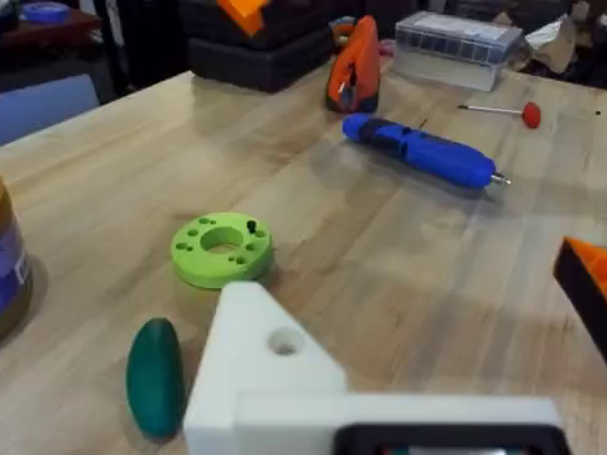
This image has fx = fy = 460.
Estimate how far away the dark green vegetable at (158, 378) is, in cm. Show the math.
Real size ~ 3.3 cm
Endpoints: (127, 378), (182, 378)
Size in pixels = 182 - 127 = 55 px
Depth = focal length * real size / size in pixels = 460 * 3.3 / 55 = 27.6 cm
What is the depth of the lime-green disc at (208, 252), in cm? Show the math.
Real size ~ 8.5 cm
Endpoints: (174, 262), (270, 236)
Size in pixels = sqrt((270 - 174)**2 + (262 - 236)**2) = 99 px
Depth = focal length * real size / size in pixels = 460 * 8.5 / 99 = 39.5 cm
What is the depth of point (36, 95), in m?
1.353
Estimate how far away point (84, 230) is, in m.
0.444
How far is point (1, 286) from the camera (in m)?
0.316
